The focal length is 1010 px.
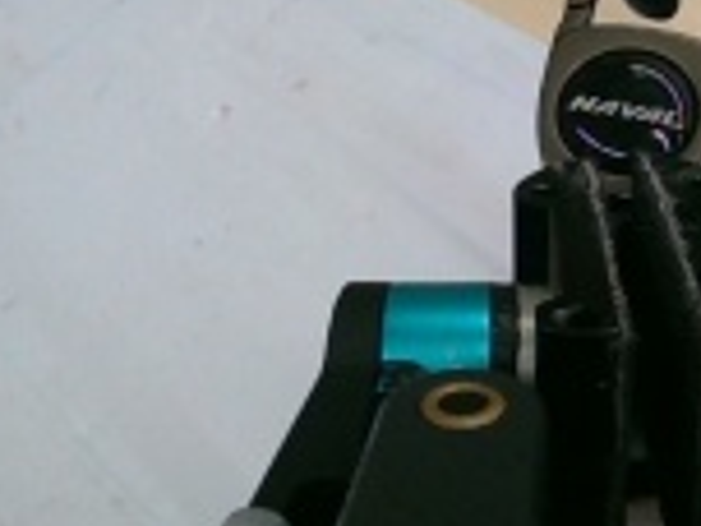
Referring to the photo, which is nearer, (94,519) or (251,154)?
(94,519)

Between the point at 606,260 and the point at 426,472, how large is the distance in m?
0.038

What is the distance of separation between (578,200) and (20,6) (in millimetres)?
402

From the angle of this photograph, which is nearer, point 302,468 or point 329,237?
point 302,468

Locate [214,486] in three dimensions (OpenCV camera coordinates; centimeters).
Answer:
(-3.9, 6.6, 31.3)

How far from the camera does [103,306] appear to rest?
35.9 cm

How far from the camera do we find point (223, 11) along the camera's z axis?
1.380ft

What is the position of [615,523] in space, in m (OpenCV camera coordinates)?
(0.022, 0.022, 0.082)

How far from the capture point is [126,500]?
1.044 feet

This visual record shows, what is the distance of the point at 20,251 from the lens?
1.258 ft

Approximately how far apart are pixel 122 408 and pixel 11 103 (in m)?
0.158

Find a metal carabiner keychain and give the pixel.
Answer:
[647,34]

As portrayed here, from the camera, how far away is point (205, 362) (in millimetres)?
336

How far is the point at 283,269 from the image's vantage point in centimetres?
34.6

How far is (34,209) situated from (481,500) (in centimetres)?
35.5

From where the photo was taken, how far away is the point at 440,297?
3.59 inches

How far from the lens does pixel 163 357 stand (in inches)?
13.44

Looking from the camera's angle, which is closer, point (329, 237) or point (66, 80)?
point (329, 237)
